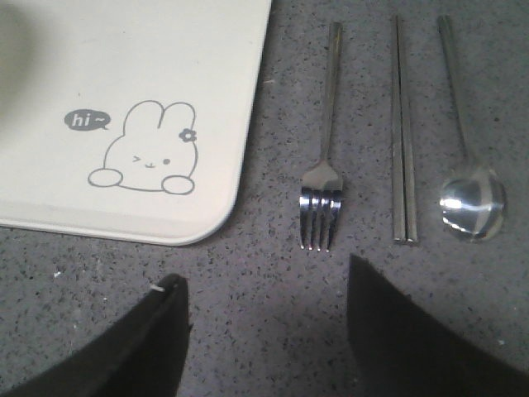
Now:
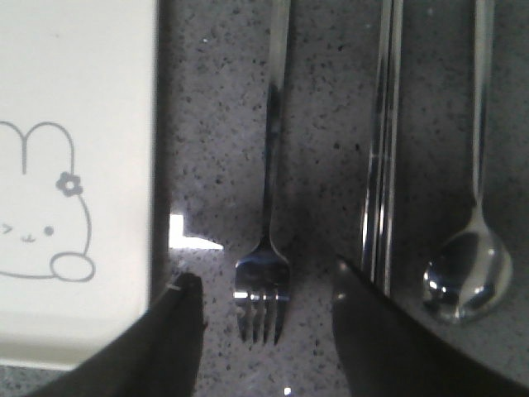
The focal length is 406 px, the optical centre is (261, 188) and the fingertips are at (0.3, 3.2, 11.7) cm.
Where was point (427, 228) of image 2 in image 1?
[439, 174]
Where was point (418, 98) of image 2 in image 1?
[420, 102]
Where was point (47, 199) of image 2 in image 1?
[170, 143]
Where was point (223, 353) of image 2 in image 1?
[285, 257]
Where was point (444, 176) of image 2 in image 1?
[444, 144]
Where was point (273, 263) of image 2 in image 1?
[329, 177]
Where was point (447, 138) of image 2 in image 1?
[442, 123]
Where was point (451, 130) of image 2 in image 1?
[444, 119]
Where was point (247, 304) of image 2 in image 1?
[308, 210]
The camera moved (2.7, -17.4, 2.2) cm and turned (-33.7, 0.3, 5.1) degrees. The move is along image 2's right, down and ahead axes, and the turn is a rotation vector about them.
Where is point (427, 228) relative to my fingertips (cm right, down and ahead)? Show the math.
Same point in image 1: (439, 174)
Lens distortion: small
Without the rotation = (439, 174) rotated by (33.7, -0.3, -5.1) degrees = (465, -125)
Parallax in y = -125 - 228 = -353 px
Pixels from centre = -125 - 188 = -313 px
Depth = (focal length · move down - pixels from centre · move ahead) / parallax = (406 · (-17.4) - (-313) · 2.2) / (-353) = (-7064.4 - (-688.6)) / (-353) = -6375.8 / (-353) = 18.1 cm
Right of the camera = (x - centre x) · depth / focal length = (427 - 261) · 18.1 / 406 = 7.4 cm
Down from the camera = (y - centre y) · depth / focal length = (228 - 188) · 18.1 / 406 = 1.8 cm
From the fingertips = (right, down, depth) - fingertips = (7.4, 1.8, 18.1) - (0.3, 3.2, 11.7) = (7.1, -1.4, 6.4) cm
Between the fingers? no
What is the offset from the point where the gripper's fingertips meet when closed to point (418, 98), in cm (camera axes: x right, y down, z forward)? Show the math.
Same point in image 1: (420, 102)
Lens distortion: small
Without the rotation = (420, 102) rotated by (33.7, -0.3, -5.1) degrees = (458, -250)
Parallax in y = -250 - 98 = -348 px
Pixels from centre = -250 - 188 = -438 px
Depth = (focal length · move down - pixels from centre · move ahead) / parallax = (406 · (-17.4) - (-438) · 2.2) / (-348) = (-7064.4 - (-963.6)) / (-348) = -6100.8 / (-348) = 17.5 cm
Right of the camera = (x - centre x) · depth / focal length = (418 - 261) · 17.5 / 406 = 6.8 cm
Down from the camera = (y - centre y) · depth / focal length = (98 - 188) · 17.5 / 406 = -3.9 cm
From the fingertips = (right, down, depth) - fingertips = (6.8, -3.9, 17.5) - (0.3, 3.2, 11.7) = (6.5, -7.1, 5.8) cm
Between the fingers? no
